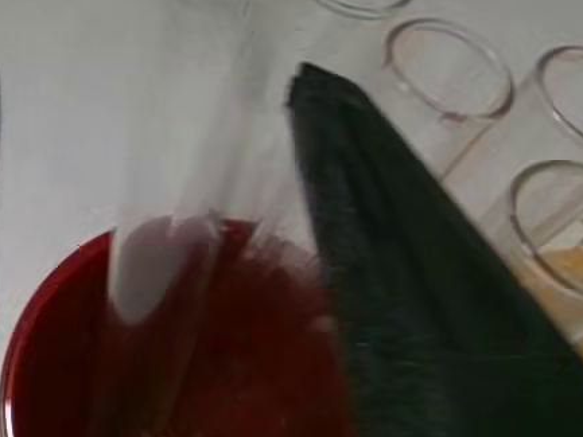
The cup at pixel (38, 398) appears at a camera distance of 19.3 cm.
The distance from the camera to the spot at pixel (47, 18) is 32.6 cm.
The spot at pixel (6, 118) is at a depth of 30.9 cm.
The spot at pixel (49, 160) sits 30.3 cm from the camera.
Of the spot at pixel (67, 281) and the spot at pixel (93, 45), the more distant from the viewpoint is the spot at pixel (93, 45).
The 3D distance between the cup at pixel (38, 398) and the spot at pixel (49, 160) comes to 13.0 cm.
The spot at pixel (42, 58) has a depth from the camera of 31.9 cm.
